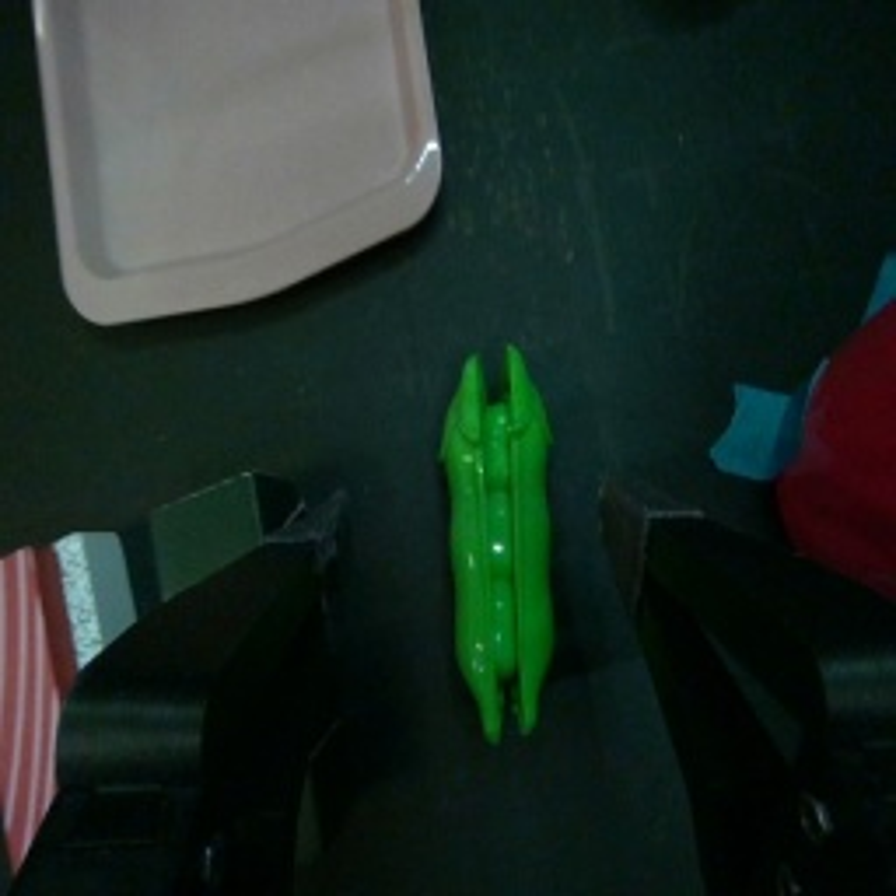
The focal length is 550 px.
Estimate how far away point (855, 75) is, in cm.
21.3
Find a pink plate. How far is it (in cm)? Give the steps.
Position in the image: (211, 141)
Endpoints: (52, 165), (435, 124)
Size in pixels = √((435 - 52)² + (165 - 124)²) = 385 px
Actual size ≈ 15.3 cm
Distance from the camera = focal length · actual size / size in pixels = 550 · 15.3 / 385 = 21.9 cm
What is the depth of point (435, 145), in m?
0.209
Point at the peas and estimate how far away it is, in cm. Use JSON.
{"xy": [498, 561], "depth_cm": 17.2}
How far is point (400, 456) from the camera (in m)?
0.206
